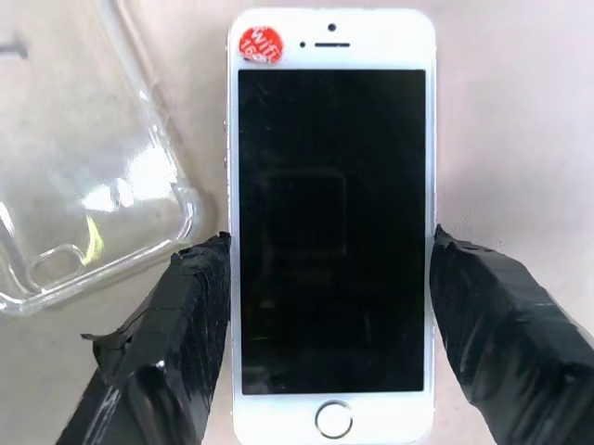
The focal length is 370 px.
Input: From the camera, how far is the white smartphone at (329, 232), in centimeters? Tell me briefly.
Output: From the viewpoint of this photo, the white smartphone at (329, 232) is 9.4 centimeters away.
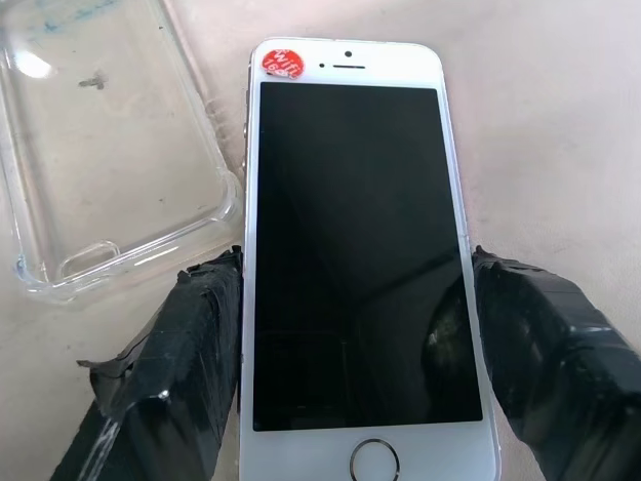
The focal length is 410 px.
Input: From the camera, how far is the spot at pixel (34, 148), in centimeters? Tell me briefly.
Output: From the viewpoint of this photo, the spot at pixel (34, 148) is 12.2 centimeters away.
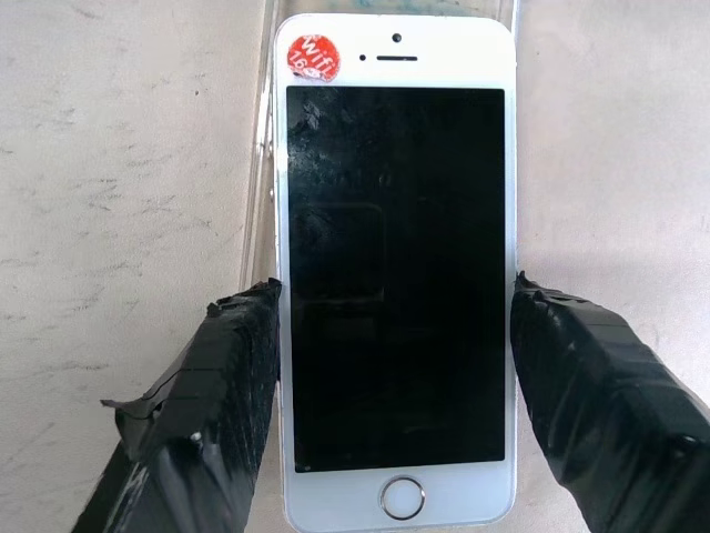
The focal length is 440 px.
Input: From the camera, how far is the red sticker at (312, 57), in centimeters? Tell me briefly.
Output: From the viewpoint of this photo, the red sticker at (312, 57) is 9.4 centimeters away.
